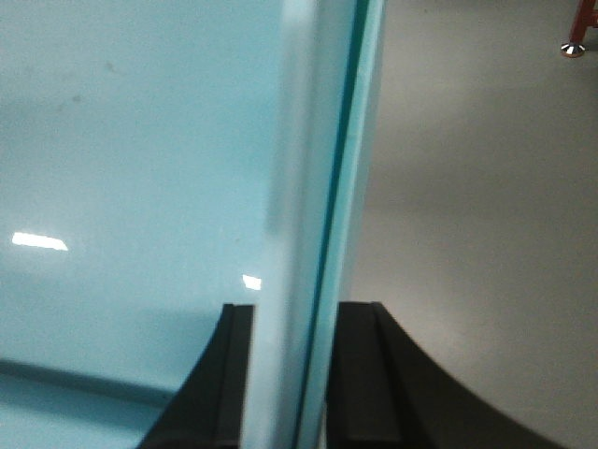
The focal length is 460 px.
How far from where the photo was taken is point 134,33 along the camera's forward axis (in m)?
0.188

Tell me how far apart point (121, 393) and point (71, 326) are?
34 millimetres

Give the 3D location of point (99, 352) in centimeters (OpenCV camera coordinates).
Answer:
(-8.0, 5.8, 18.9)

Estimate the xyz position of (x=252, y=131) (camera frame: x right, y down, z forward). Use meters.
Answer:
(-0.018, -0.031, 0.181)

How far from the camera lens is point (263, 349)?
8.1cm

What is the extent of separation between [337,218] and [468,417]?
49mm

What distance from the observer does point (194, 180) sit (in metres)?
0.184

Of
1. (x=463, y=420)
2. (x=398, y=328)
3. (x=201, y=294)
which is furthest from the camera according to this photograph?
(x=201, y=294)

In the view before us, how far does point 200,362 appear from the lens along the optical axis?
0.090 meters

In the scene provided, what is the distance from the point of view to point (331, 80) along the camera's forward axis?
0.324 ft

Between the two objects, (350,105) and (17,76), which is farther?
(17,76)

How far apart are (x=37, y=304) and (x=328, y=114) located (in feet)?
0.523

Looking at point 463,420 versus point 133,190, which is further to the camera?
point 133,190

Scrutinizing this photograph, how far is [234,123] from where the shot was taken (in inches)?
7.19

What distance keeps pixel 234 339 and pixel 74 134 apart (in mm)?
139

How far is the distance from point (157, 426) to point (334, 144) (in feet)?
0.222

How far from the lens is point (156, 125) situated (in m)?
0.186

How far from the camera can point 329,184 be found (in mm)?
106

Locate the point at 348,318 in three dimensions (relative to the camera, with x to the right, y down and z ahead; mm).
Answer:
(11, 24, 103)

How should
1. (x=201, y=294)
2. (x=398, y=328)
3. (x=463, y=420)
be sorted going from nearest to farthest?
(x=463, y=420)
(x=398, y=328)
(x=201, y=294)

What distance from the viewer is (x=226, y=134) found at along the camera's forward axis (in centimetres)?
18.2
